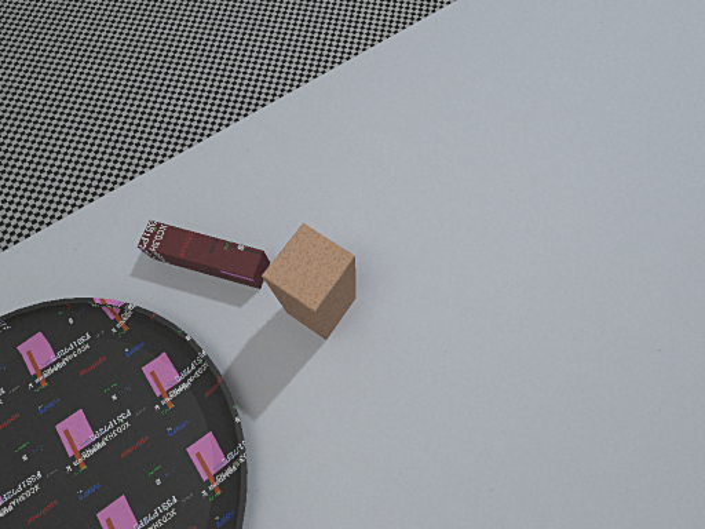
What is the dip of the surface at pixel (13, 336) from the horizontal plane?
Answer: 29°.
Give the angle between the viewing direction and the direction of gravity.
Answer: 19°.
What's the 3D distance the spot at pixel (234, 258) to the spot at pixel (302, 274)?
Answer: 0.102 m.
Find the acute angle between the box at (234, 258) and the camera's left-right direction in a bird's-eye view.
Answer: 16°.
